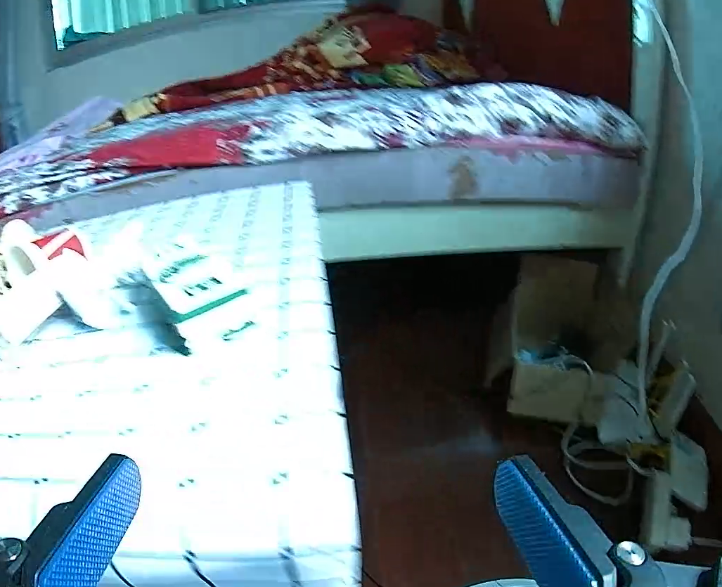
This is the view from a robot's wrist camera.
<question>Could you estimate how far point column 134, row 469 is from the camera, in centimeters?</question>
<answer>~10 cm</answer>
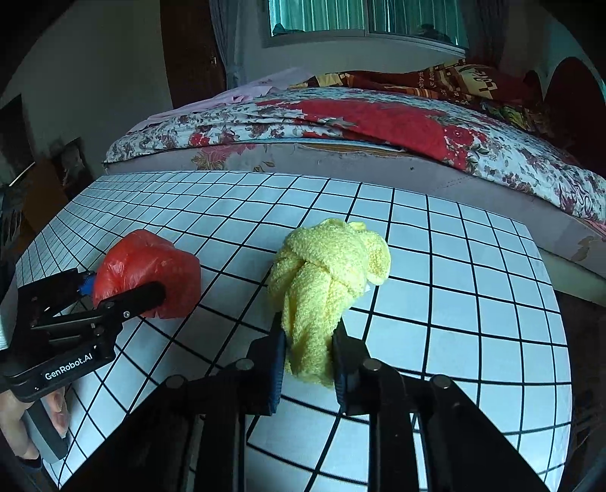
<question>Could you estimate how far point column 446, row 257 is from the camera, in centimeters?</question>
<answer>~19 cm</answer>
